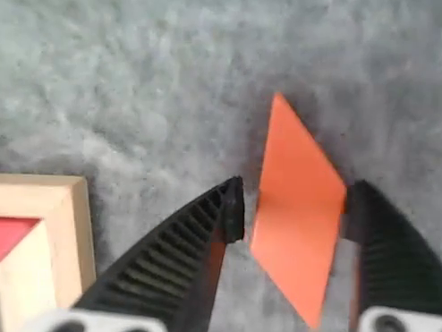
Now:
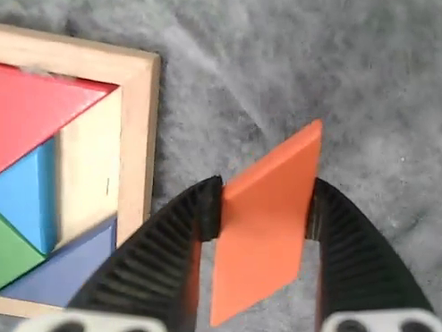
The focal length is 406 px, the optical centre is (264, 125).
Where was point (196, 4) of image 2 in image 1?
[112, 117]
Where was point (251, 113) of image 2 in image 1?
hidden
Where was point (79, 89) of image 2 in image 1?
[0, 228]
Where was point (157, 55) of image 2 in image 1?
[80, 178]
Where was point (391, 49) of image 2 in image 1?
[326, 131]
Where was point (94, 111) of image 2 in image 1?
[24, 247]
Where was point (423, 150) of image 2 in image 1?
hidden
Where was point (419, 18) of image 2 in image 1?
[347, 93]
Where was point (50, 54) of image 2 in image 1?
out of view
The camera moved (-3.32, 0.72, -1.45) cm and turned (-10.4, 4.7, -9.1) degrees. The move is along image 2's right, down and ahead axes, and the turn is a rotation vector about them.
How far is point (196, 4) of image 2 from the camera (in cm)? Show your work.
Same point in image 1: (112, 117)
Lens distortion: small
With the camera's turn undone = (112, 117) rotated by (10.4, -4.7, 9.1) degrees = (78, 12)
Parallax in x = 78 − 196 = -118 px
Pixels from centre = 78 − 264 = -186 px
Depth = (focal length × move right − pixels from centre × move ahead) ÷ parallax = (406 × (-3.32) − (-186) × (-1.45)) ÷ (-118) = (-1347.92 − 269.7) ÷ (-118) = -1617.62 ÷ (-118) = 13.7 cm
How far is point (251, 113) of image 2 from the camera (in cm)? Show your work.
Same point in image 1: hidden, so can't triangulate
Depth by eye ≈ 14.9 cm
